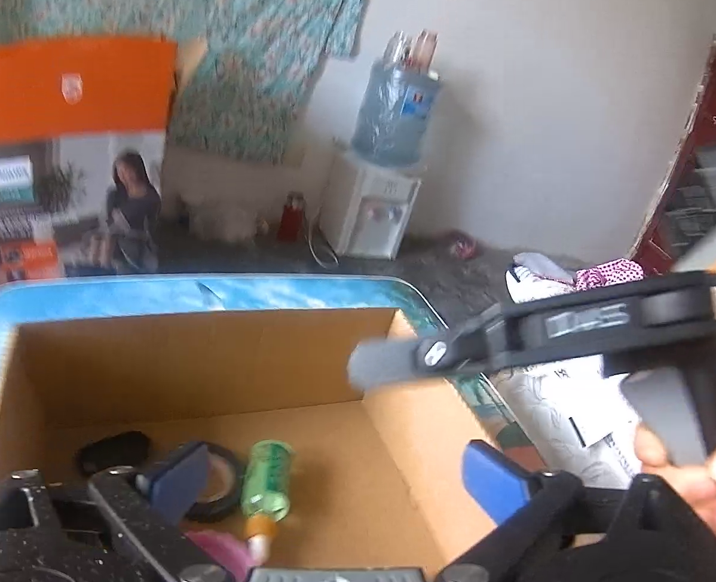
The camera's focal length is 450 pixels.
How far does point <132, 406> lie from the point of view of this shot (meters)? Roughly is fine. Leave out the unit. 0.32
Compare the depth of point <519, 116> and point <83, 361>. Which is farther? point <519, 116>
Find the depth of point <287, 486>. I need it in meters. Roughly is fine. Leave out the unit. 0.33
